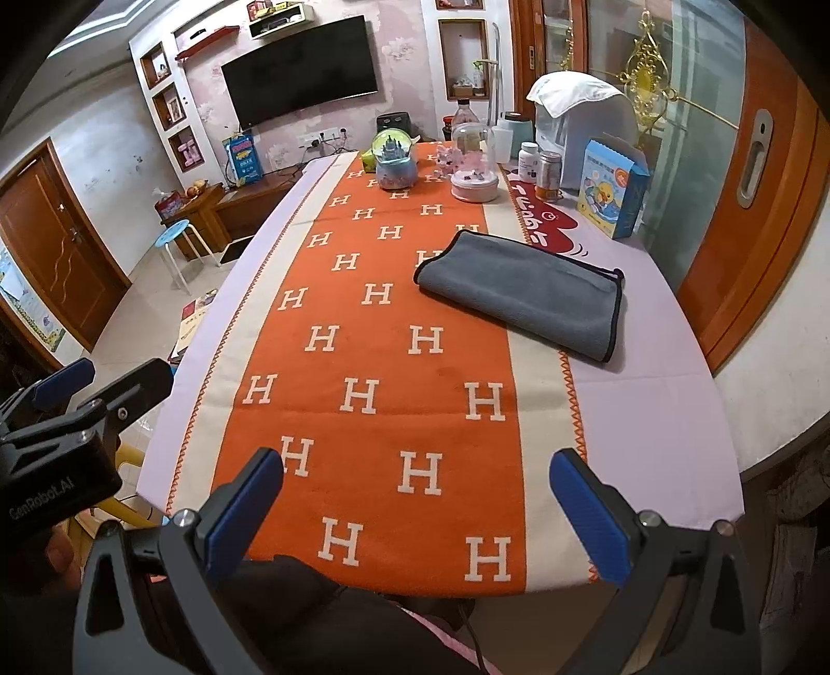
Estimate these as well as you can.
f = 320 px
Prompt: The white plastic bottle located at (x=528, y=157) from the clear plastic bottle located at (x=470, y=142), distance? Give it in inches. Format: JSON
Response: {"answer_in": 7.2}

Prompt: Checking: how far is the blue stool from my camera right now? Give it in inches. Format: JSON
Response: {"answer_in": 65.0}

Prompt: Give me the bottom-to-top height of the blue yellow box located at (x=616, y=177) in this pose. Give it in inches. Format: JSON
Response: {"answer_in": 6.9}

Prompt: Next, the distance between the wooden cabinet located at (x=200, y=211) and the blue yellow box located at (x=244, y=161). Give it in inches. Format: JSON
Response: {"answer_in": 21.3}

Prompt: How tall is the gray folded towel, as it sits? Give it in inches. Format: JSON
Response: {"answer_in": 1.2}

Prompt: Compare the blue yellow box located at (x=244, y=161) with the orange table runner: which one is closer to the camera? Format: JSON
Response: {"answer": "orange table runner"}

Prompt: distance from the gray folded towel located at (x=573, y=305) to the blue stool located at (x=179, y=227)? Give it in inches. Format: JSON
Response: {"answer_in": 95.5}

